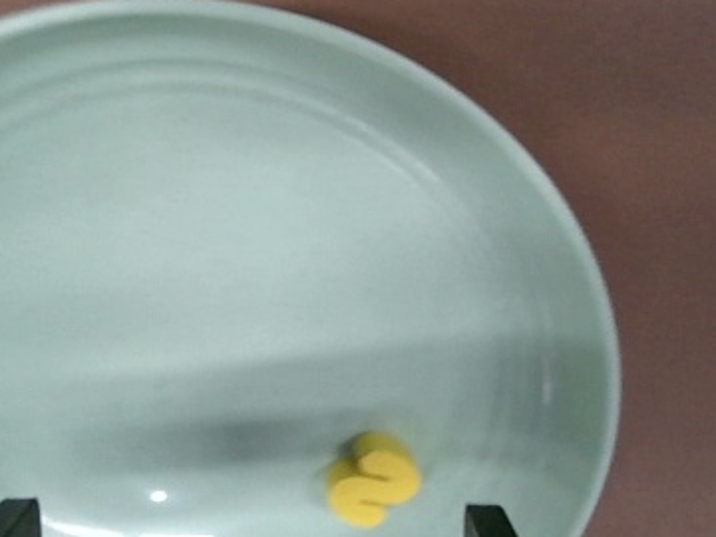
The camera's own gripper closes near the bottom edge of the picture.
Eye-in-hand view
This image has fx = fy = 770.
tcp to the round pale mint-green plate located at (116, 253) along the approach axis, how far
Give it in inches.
0.9 in.
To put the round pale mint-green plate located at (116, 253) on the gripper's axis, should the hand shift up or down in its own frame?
Up.
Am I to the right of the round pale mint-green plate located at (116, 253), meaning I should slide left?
Yes.
